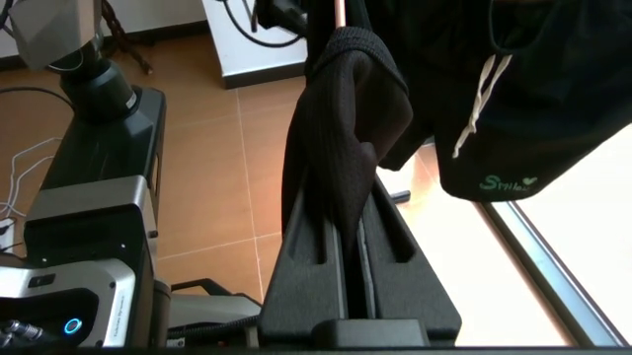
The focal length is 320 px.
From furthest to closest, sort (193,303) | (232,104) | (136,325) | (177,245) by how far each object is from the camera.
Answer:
(232,104) → (177,245) → (193,303) → (136,325)

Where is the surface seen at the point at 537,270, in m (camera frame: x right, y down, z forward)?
(0.745, 0.298, 1.017)

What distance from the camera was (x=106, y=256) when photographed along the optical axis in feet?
1.302

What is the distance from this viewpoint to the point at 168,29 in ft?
7.443

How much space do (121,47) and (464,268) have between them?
2.408 meters

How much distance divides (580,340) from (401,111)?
46.96 inches

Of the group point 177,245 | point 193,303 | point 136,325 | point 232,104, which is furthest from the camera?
point 232,104

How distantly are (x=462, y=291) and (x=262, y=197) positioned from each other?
0.856 m

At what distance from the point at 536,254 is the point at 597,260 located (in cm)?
15.3

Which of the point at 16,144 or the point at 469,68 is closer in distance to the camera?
the point at 469,68

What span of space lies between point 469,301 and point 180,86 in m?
1.913

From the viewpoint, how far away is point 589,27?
373mm

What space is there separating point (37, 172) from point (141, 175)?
1635mm

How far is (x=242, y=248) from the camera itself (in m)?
1.257

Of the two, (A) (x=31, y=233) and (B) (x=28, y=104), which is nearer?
(A) (x=31, y=233)

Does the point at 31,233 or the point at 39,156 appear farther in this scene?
the point at 39,156

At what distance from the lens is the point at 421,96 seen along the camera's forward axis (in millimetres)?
510

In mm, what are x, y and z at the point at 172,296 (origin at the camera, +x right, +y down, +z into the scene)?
(-397, 340, 921)

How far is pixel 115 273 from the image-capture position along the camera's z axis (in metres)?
0.371

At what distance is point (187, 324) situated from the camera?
0.856 metres

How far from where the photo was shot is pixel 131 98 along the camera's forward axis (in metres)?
0.515

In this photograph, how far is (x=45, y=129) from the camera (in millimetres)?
1815

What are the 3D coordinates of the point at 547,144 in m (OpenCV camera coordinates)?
(0.364, -0.053, 0.476)
